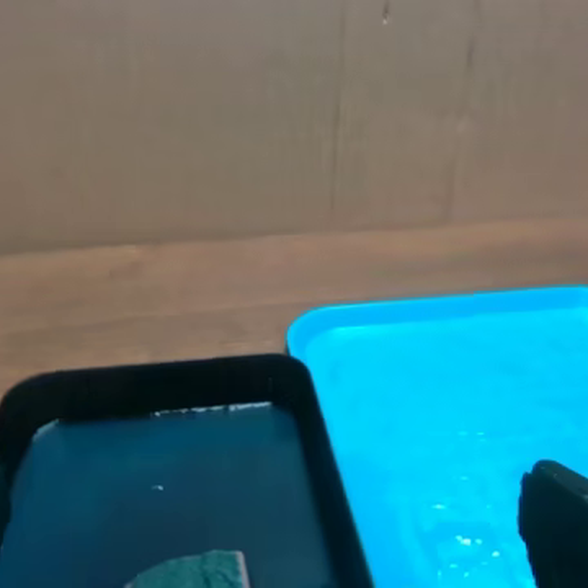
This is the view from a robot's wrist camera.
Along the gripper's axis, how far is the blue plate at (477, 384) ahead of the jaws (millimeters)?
238
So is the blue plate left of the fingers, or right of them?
right
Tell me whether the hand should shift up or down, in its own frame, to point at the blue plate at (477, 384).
down
